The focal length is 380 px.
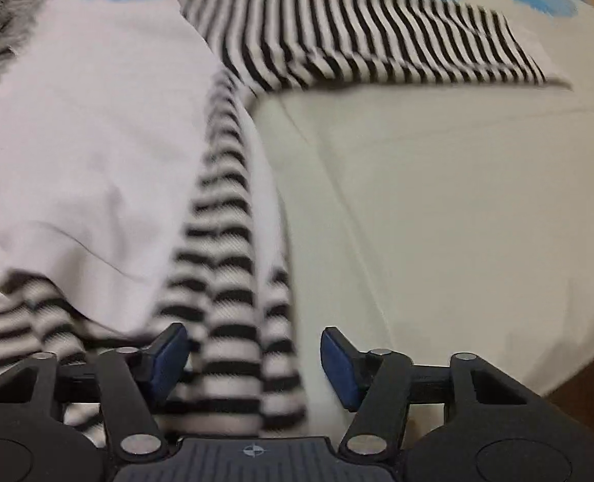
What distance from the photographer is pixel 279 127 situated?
251mm

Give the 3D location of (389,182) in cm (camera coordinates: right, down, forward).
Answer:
(5.8, -3.6, 23.4)

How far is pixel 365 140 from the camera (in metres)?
0.250

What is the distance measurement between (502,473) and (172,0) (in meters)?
0.427

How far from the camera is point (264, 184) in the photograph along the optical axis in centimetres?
19.4

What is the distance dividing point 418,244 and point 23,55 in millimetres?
412

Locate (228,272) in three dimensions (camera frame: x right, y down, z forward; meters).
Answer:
(-0.030, 0.014, 0.167)

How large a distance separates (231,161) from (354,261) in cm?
8.4

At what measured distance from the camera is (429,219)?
223 millimetres

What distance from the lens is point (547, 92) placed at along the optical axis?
0.990 ft

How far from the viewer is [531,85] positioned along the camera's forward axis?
0.303 metres

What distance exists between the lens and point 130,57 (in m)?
0.284

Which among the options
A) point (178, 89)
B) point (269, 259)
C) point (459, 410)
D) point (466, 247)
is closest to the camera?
point (459, 410)

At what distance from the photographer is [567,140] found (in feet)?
0.892

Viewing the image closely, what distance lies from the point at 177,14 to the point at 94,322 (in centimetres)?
29.7

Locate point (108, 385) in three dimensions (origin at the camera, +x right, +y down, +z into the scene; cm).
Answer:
(-4.0, 3.2, 7.2)

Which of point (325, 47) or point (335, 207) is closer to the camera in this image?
point (335, 207)

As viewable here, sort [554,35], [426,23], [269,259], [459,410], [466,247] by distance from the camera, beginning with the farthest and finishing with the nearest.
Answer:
[554,35], [426,23], [466,247], [269,259], [459,410]

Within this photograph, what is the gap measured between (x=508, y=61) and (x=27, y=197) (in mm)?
438

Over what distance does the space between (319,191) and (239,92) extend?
9.4 cm

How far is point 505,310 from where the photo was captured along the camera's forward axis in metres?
0.197

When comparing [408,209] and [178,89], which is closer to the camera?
[408,209]

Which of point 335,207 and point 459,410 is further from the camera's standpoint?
point 335,207
